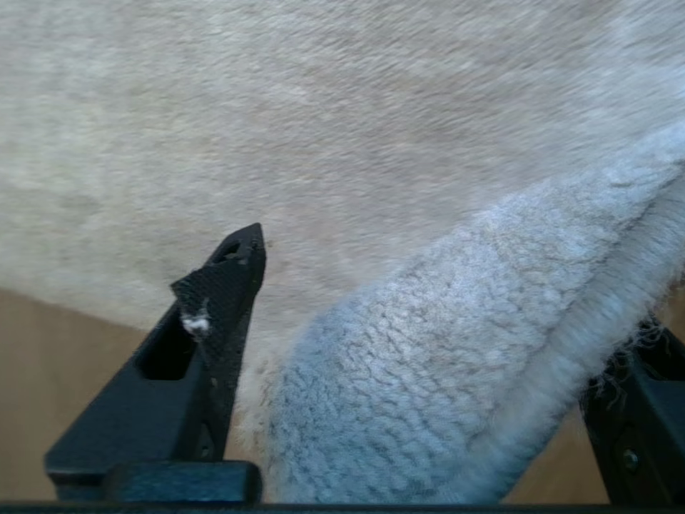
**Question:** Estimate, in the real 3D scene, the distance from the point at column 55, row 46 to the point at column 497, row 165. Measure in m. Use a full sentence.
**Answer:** Going straight from the point at column 55, row 46 to the point at column 497, row 165 covers 0.32 meters.

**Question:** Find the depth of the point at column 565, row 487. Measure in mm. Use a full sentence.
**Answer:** Measured from the camera, the point at column 565, row 487 is 323 millimeters away.

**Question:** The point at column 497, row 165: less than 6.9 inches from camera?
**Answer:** nope

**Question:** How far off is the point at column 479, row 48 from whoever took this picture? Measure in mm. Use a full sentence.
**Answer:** The point at column 479, row 48 lies at roughly 240 millimeters from the camera.

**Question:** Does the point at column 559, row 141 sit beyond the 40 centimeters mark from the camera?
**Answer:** nope

